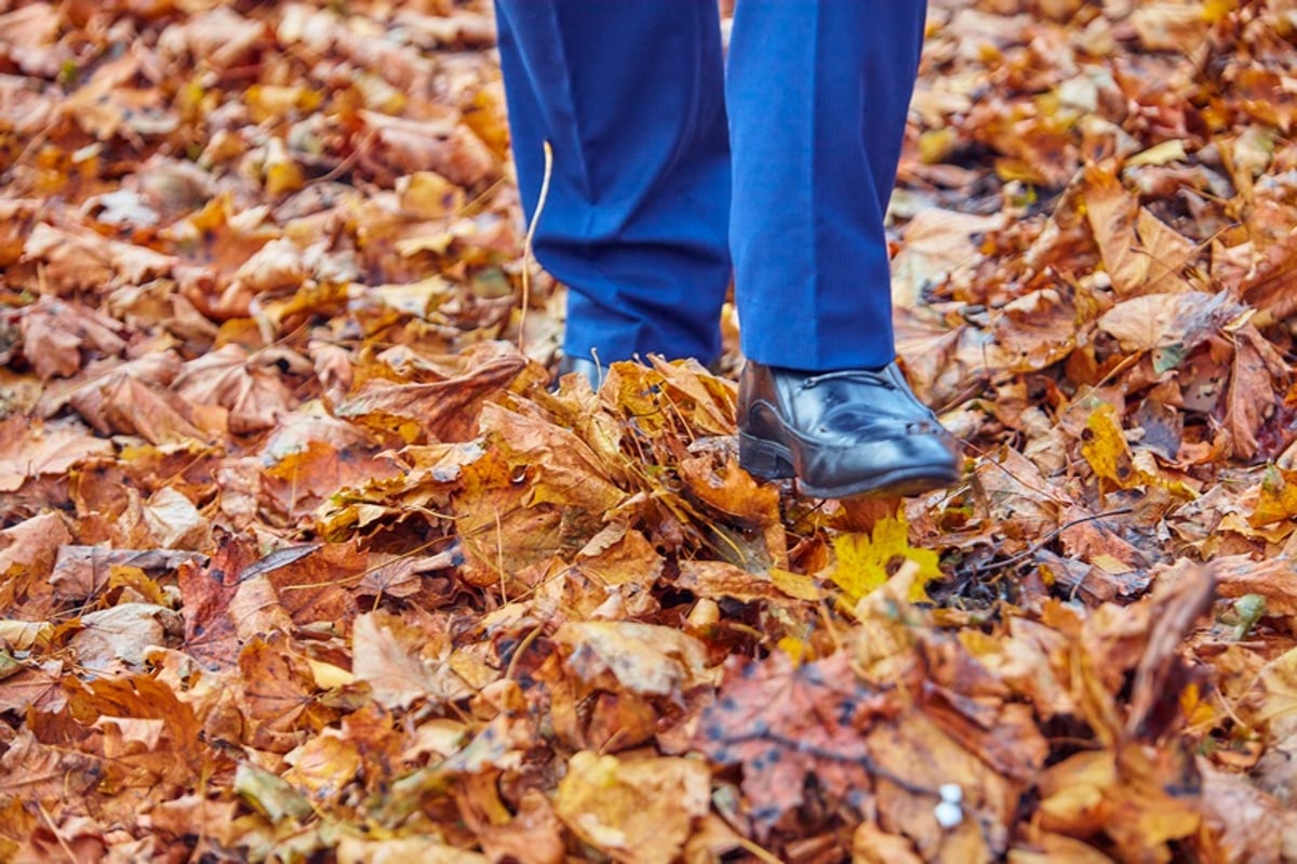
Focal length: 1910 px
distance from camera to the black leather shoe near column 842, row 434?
~193.8 cm
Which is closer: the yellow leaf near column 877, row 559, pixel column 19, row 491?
The yellow leaf near column 877, row 559
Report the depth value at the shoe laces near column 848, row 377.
~201.0 cm
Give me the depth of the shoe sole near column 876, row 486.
~187.9 cm
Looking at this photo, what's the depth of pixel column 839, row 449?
~192.7 cm
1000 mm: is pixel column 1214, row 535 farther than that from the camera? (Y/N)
Y
